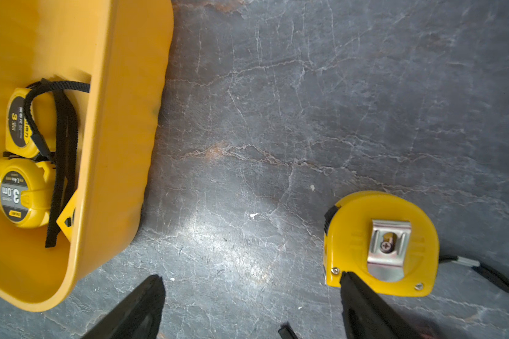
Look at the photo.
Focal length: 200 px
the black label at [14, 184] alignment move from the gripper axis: 20 cm to the left, then 0 cm up
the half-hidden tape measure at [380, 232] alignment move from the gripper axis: 7 cm to the right, then 1 cm up
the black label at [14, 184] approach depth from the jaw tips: 9 cm
